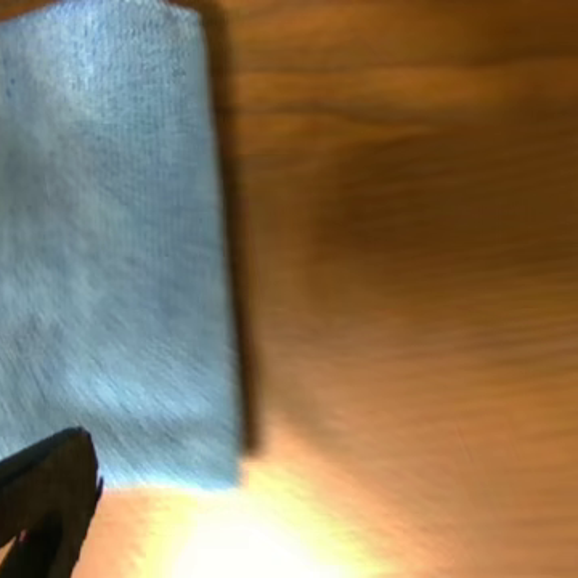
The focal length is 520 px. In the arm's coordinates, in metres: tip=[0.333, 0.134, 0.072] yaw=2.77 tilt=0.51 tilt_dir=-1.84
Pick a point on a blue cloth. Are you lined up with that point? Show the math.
Blue cloth: pixel (36, 315)
Spot straight below the gripper: (361, 408)
Offset right in the picture: about -0.103 m
Offset up in the picture: about 0.031 m
Picture right, in the arm's axes = (cos(yaw), sin(yaw)) = (cos(2.77), sin(2.77)) = (-0.932, 0.363)
Picture up, in the arm's axes = (-sin(yaw), cos(yaw)) = (-0.363, -0.932)
Move = offset right * picture right + offset up * picture up = -0.103 * (-0.932, 0.363) + 0.031 * (-0.363, -0.932) = (0.085, -0.066) m
Goal = tip + move = (0.333, 0.134) + (0.085, -0.066) = (0.418, 0.068) m
Distance to move = sqrt(0.085^2 + (-0.066)^2) = 0.108 m
Lined up (within 0.02 m)? 0.108 >= 0.02, so no
